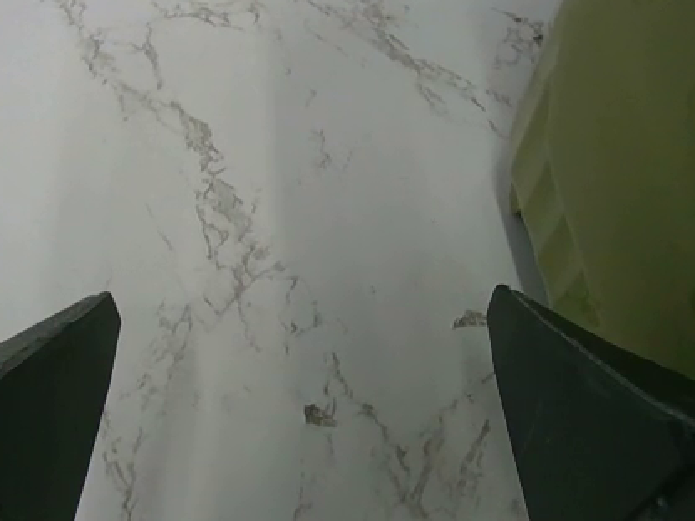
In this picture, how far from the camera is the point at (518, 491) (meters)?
About 0.204 metres
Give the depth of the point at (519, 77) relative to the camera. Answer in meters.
About 0.278 metres
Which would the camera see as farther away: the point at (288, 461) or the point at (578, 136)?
The point at (288, 461)
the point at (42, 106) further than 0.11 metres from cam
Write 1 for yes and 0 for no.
1
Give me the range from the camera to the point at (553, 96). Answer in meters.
About 0.175 metres
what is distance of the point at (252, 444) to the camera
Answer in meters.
About 0.203 metres
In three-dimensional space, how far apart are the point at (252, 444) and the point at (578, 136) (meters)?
About 0.129 metres
